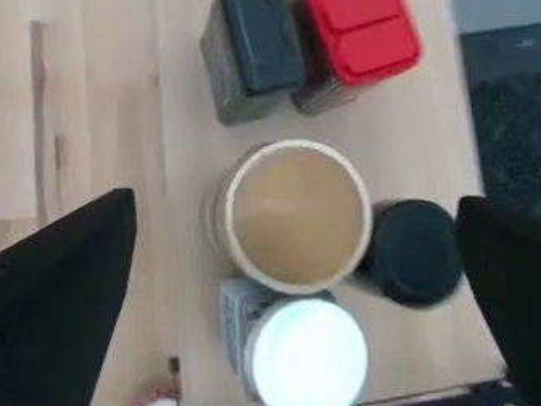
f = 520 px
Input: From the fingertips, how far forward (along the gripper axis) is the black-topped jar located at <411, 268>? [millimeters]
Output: 82
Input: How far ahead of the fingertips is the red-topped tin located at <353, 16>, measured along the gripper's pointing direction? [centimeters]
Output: 16.0
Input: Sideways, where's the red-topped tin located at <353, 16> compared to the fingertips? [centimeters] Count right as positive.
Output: 3.9
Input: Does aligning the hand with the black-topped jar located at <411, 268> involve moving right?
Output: Yes
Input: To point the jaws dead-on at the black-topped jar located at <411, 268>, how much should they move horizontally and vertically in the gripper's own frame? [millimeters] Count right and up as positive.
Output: 54, -72
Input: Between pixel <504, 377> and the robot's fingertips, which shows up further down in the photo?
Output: Pixel <504, 377>
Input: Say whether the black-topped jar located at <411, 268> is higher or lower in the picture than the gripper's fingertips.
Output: Lower
